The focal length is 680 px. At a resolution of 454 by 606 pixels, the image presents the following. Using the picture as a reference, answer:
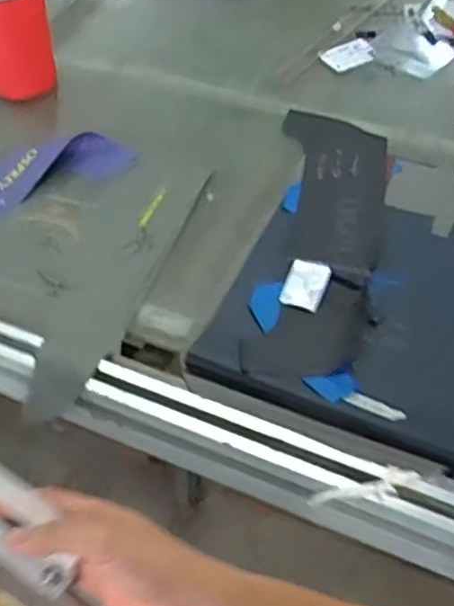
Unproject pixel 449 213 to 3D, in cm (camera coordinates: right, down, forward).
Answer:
(36.0, -14.1, 119.2)

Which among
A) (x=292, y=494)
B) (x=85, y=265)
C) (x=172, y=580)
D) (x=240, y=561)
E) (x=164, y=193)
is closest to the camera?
(x=172, y=580)

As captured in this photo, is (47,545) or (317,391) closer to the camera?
(47,545)

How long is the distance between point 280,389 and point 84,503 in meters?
0.495

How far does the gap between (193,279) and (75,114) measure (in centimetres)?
49.0

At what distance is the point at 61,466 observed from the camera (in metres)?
1.671

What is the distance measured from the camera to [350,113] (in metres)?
1.395

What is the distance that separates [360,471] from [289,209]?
0.498m

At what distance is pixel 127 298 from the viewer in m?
1.020

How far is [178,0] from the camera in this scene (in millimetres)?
1688

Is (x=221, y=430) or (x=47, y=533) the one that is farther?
(x=221, y=430)

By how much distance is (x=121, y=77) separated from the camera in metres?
1.445

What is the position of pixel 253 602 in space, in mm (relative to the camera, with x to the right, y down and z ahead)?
(16, 176, 388)

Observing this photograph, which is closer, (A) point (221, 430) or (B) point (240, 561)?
(A) point (221, 430)

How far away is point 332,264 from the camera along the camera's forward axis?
105.9cm

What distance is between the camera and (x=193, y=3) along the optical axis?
1.678m

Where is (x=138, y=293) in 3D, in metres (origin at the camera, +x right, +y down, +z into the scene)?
(-0.134, -0.012, 1.024)

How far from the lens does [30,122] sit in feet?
4.258

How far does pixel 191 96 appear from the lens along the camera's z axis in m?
1.336

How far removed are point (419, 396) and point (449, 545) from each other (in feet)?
0.632

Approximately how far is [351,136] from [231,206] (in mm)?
273

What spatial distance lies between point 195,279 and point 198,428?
11.16 inches

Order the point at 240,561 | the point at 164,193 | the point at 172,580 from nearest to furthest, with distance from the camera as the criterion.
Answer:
the point at 172,580, the point at 164,193, the point at 240,561
